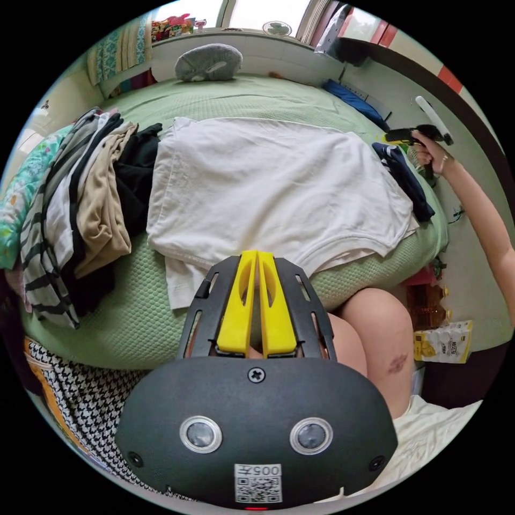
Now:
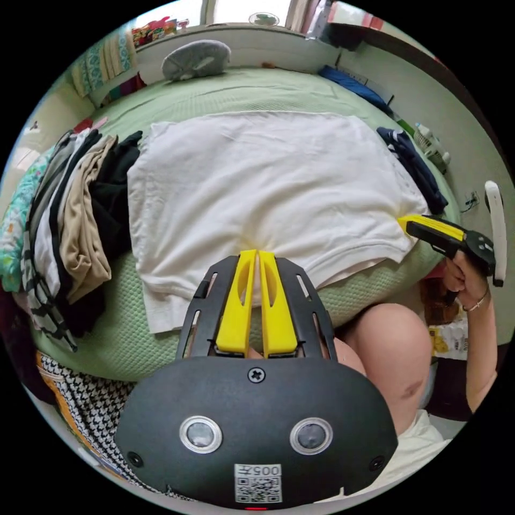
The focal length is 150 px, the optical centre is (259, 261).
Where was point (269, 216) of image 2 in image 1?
[276, 209]
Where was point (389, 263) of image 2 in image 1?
[377, 256]
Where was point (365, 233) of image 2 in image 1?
[356, 229]
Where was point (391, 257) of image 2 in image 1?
[377, 251]
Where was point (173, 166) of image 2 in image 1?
[194, 159]
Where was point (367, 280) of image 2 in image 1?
[361, 269]
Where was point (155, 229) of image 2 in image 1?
[176, 210]
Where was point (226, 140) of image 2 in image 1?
[240, 143]
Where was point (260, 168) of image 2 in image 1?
[270, 169]
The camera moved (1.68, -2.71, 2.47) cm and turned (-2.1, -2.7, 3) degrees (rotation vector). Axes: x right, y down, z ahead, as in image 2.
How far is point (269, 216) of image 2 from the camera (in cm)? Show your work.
In image 1: (276, 209)
Lens distortion: small
With the camera's turn undone = (276, 209) rotated by (2.1, 2.7, -3) degrees = (281, 201)
Disparity in y = 201 - 216 = -15 px
Pixels from centre = 201 - 261 = -60 px
Depth = (focal length * move down - pixels from centre * move ahead) / disparity = (150 * (-2.71) - (-60) * 2.47) / (-15) = (-406.5 - (-148.2)) / (-15) = -258.3 / (-15) = 17.2 cm
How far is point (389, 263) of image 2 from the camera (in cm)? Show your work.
In image 1: (377, 256)
Lens distortion: too large to triangulate
Estimated depth: about 16.8 cm
